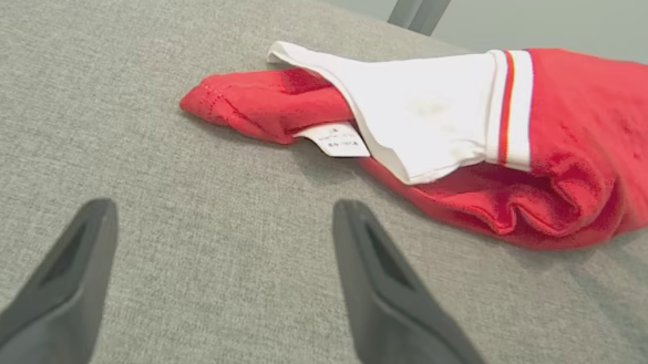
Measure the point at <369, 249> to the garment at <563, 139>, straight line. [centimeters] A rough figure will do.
19
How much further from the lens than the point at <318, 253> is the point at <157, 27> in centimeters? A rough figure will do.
8
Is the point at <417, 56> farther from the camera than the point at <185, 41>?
yes
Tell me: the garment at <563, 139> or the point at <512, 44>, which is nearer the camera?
garment at <563, 139>
